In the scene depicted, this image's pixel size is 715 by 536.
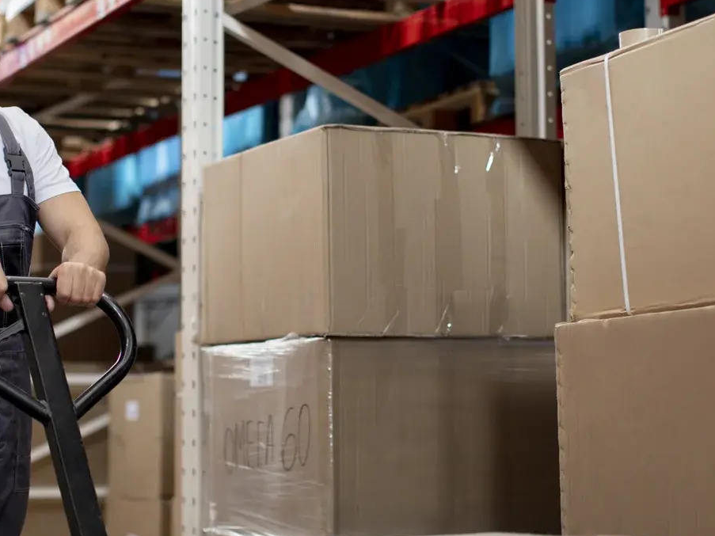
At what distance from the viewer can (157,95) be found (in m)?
7.24

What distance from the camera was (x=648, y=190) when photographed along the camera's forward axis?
274 cm

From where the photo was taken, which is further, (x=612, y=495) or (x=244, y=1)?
(x=244, y=1)

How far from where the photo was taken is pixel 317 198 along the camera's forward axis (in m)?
3.44

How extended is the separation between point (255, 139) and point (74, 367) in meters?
1.54

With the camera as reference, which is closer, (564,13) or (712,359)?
(712,359)

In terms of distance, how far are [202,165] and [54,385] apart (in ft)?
6.73

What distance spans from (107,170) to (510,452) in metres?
6.02

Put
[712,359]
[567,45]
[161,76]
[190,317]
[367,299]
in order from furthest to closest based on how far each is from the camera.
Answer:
1. [161,76]
2. [567,45]
3. [190,317]
4. [367,299]
5. [712,359]

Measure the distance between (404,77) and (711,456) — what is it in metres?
3.91

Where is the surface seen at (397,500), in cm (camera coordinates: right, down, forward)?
(9, 54, 344)

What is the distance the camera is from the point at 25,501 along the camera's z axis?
287cm

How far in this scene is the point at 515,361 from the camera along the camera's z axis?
11.9ft

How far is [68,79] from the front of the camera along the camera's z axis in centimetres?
670

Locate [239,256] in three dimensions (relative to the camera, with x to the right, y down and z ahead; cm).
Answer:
(-31, -3, 390)

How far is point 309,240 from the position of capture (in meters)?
3.48

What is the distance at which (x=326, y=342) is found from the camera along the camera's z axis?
3409 mm

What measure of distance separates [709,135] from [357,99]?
241 centimetres

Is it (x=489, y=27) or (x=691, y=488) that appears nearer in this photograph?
(x=691, y=488)

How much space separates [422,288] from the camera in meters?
3.52

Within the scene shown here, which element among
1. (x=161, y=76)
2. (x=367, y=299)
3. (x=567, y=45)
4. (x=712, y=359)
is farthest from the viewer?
(x=161, y=76)

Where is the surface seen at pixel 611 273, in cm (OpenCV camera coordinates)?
(49, 1, 284)

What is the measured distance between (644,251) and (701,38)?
40cm
